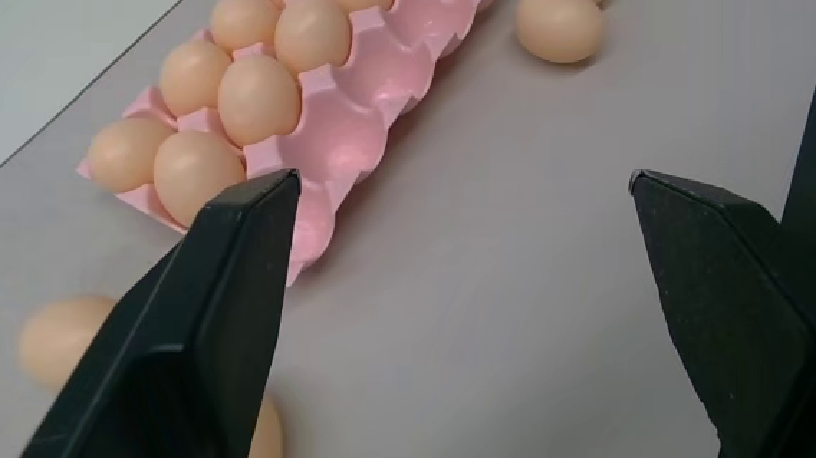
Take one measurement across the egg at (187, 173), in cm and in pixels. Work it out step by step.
Real span ≈ 3.6 cm
Edges: (159, 198), (225, 142)
Span in the image = sqrt((225 - 159)^2 + (198 - 142)^2) = 87 px
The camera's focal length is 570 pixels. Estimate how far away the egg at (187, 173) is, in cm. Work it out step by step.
Depth = focal length * real span / span in the image = 570 * 3.6 / 87 = 23.6 cm
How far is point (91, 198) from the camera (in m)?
0.29
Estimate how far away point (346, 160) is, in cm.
26.8
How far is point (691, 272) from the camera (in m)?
0.08
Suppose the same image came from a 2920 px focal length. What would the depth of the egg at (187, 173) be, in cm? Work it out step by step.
Depth = focal length * real span / span in the image = 2920 * 3.6 / 87 = 120.8 cm
